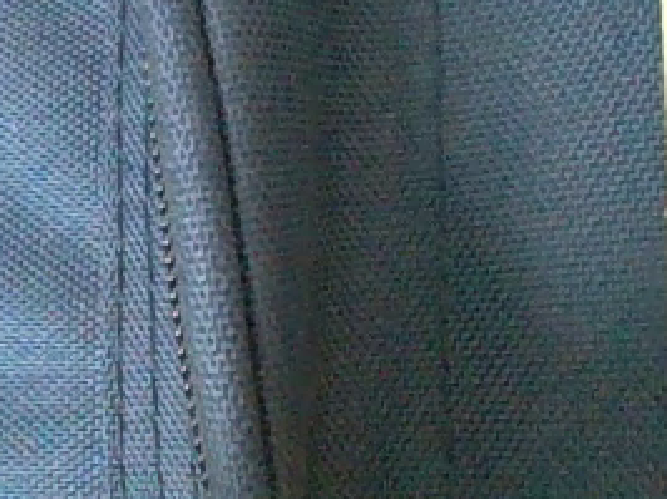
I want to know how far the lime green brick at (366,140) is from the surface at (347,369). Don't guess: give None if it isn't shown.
None
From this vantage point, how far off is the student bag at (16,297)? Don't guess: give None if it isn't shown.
4.4 inches
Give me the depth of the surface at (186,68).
3.5 inches
